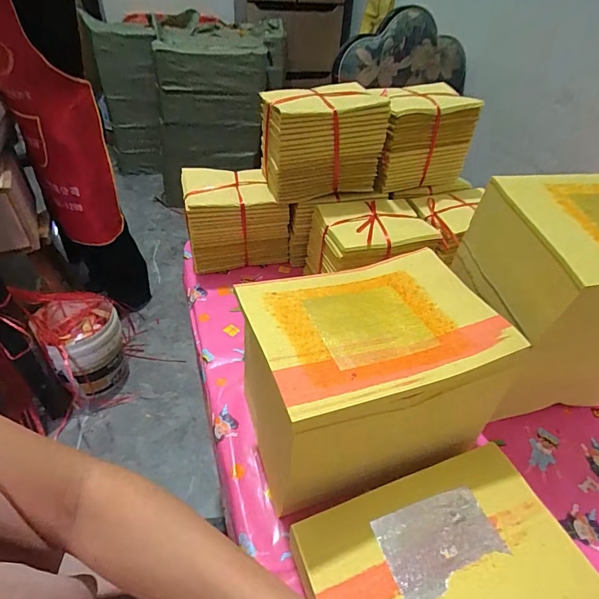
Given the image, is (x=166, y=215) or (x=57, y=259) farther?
(x=166, y=215)

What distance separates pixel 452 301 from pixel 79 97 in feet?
3.934

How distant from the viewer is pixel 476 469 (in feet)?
1.296

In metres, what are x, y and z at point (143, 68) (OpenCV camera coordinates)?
(-0.824, -1.220, 2.101)

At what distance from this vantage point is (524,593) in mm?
323

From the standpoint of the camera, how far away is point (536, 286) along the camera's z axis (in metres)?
0.373

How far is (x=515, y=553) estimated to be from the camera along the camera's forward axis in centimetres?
34.6

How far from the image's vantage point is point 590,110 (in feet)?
3.706

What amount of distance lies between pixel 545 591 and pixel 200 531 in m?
0.283

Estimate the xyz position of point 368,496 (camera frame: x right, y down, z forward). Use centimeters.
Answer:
(6.5, 18.4, 37.2)

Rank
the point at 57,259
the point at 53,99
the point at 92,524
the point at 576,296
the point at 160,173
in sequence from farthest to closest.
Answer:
the point at 160,173 → the point at 57,259 → the point at 53,99 → the point at 576,296 → the point at 92,524

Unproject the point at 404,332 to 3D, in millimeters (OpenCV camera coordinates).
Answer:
(98, 31, 371)

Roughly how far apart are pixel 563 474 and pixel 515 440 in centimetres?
5.6

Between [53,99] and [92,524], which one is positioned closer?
[92,524]

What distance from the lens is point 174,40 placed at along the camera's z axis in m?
1.930

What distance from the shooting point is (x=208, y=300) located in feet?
2.088

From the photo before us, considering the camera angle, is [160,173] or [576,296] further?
[160,173]

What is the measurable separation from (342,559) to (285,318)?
209mm

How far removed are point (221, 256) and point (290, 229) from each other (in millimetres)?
124

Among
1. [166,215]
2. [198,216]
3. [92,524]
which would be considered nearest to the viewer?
[92,524]

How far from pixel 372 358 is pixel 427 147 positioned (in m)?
0.418

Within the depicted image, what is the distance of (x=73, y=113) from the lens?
1.154 metres

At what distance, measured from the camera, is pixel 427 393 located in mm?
343
